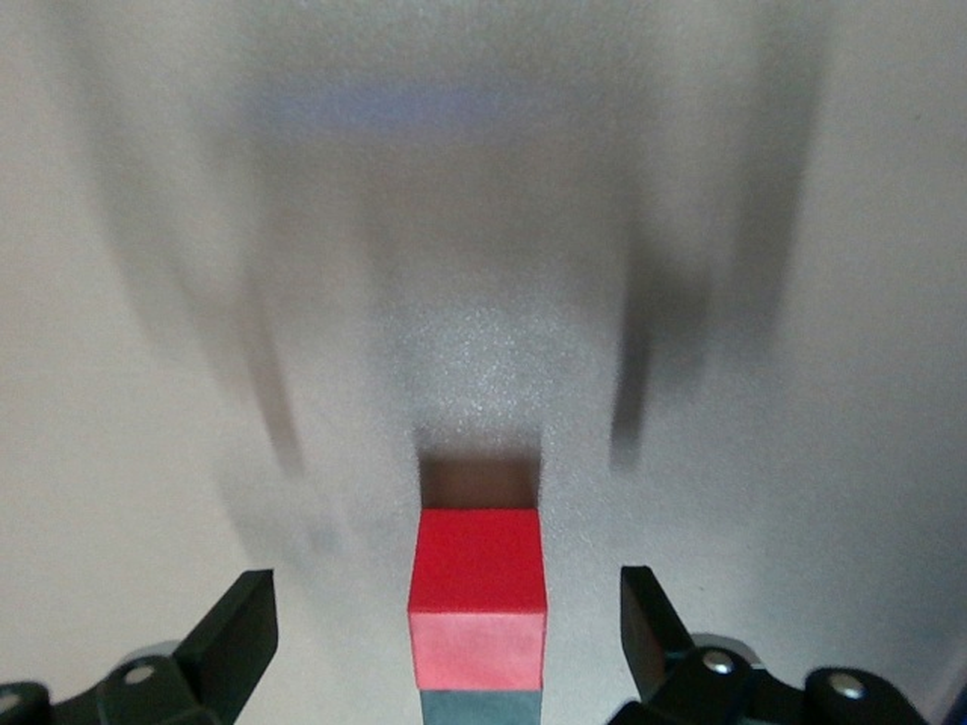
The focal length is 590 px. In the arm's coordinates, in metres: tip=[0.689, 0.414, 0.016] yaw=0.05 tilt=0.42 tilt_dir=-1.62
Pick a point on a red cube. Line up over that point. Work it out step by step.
Red cube: pixel (478, 597)
Going straight down, the gripper lands at: (448, 577)
Offset right in the picture: about 0.009 m
Offset up in the picture: about 0.008 m, after correcting for the viewing angle (in raw pixels, the point is below the landing spot)
Picture right, in the arm's axes = (cos(yaw), sin(yaw)) = (cos(0.05), sin(0.05)) = (0.999, 0.050)
Picture up, in the arm's axes = (-sin(yaw), cos(yaw)) = (-0.050, 0.999)
Move = offset right * picture right + offset up * picture up = 0.009 * (0.999, 0.050) + 0.008 * (-0.050, 0.999) = (0.009, 0.008) m
New position = tip + move = (0.689, 0.414) + (0.009, 0.008) = (0.698, 0.422) m
Distance to move = sqrt(0.009^2 + 0.008^2) = 0.012 m
Lined up to begin with (within 0.02 m)? 0.012 < 0.02, so yes
